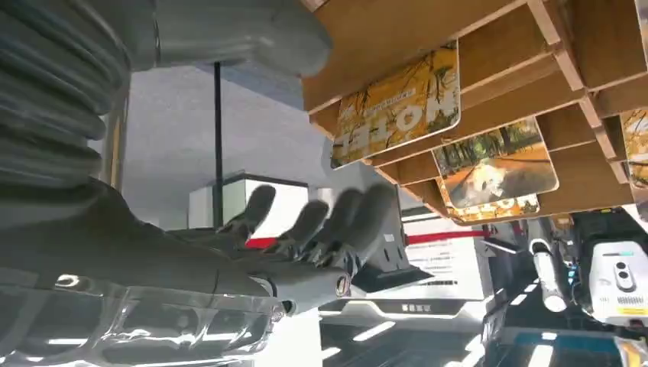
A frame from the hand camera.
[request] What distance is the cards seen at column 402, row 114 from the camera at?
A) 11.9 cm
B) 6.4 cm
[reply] A
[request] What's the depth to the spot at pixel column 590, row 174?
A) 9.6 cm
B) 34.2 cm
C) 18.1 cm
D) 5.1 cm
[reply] C
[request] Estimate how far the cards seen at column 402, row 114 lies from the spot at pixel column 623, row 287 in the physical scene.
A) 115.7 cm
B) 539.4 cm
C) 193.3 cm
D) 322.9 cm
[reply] C
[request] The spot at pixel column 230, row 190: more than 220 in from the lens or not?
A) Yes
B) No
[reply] B
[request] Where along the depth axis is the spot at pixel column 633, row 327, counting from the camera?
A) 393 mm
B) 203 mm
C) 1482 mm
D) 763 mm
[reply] C
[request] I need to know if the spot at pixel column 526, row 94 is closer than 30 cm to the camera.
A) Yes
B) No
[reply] A
